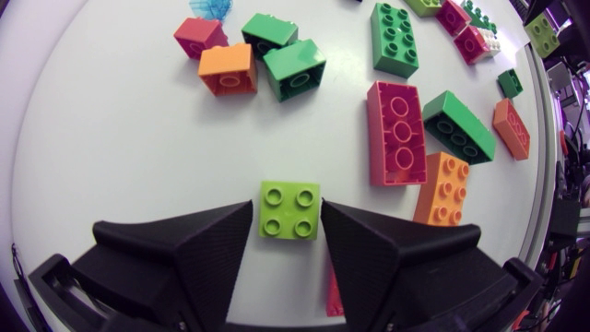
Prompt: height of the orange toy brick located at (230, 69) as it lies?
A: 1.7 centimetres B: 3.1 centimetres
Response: B

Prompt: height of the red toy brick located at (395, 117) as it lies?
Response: 2.4 centimetres

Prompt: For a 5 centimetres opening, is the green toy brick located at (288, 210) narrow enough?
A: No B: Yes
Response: B

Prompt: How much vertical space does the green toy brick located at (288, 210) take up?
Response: 2.1 centimetres

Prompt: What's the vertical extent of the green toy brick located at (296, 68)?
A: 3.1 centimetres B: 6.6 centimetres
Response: A

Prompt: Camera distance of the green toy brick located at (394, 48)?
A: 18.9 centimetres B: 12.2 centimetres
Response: B

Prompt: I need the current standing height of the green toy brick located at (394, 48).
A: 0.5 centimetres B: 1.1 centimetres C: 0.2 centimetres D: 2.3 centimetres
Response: D

